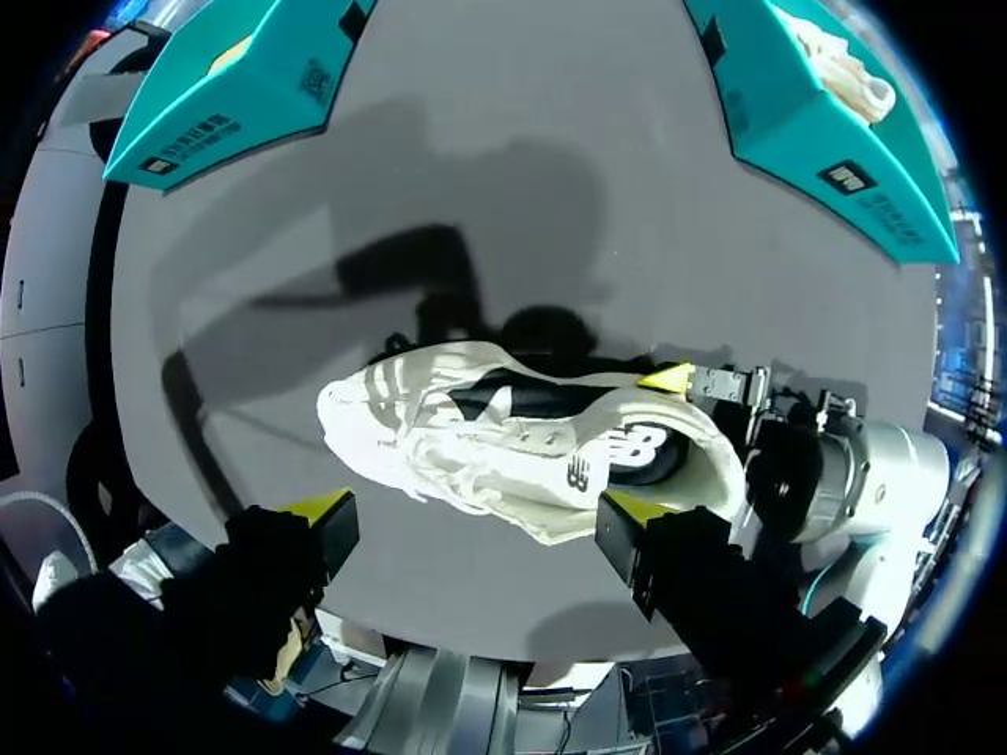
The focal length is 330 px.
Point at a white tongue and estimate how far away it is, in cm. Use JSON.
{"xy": [571, 480], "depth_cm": 17.1}
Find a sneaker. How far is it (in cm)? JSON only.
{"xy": [452, 423], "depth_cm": 19.0}
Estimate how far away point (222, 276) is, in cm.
27.5
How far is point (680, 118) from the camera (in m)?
0.197
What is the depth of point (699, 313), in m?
0.230
